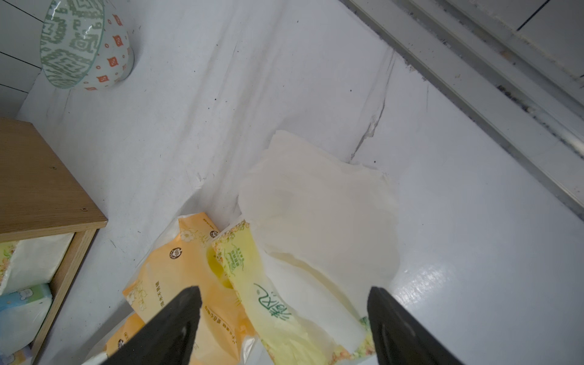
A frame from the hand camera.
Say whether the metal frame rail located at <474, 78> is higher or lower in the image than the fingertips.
higher
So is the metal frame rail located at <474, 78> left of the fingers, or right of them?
right
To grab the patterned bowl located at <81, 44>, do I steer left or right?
left
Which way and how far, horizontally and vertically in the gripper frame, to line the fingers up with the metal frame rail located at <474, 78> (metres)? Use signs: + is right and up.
(0.152, 0.084)
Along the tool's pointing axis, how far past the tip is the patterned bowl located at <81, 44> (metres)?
0.231
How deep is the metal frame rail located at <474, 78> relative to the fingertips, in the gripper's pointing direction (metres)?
0.123
